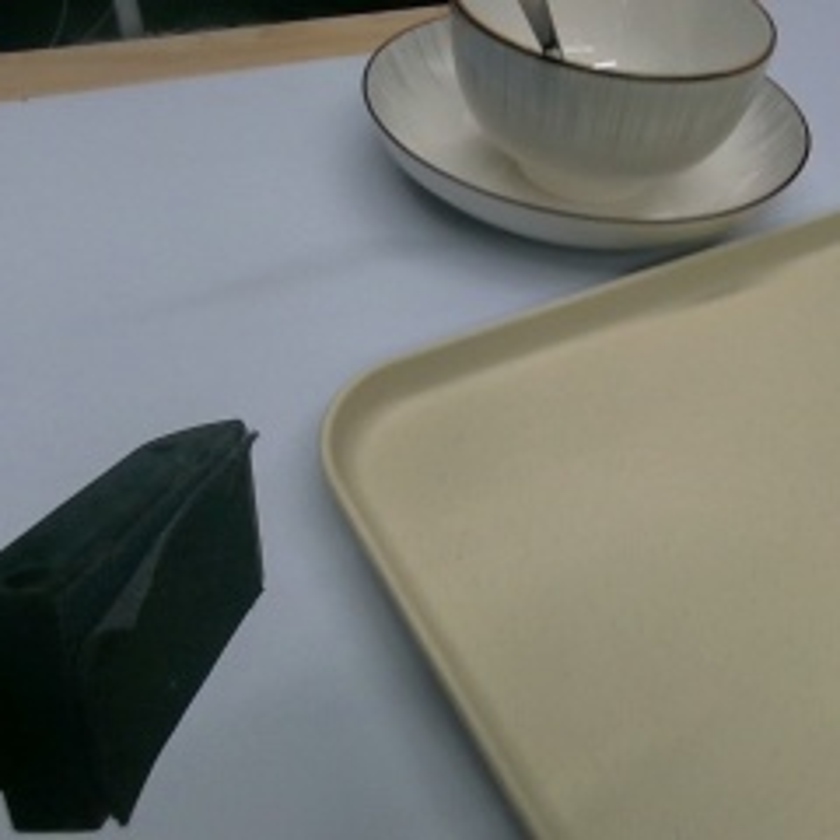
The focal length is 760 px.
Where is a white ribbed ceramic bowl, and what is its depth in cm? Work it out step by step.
Position in the image: (607, 117)
Edge pixels: (467, 99), (750, 99)
Size in pixels = 750 - 467 = 283 px
Actual size ≈ 9.6 cm
Depth = focal length × actual size / size in pixels = 760 × 9.6 / 283 = 25.8 cm
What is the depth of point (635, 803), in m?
0.16
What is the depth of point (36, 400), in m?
0.21
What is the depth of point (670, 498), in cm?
21.1
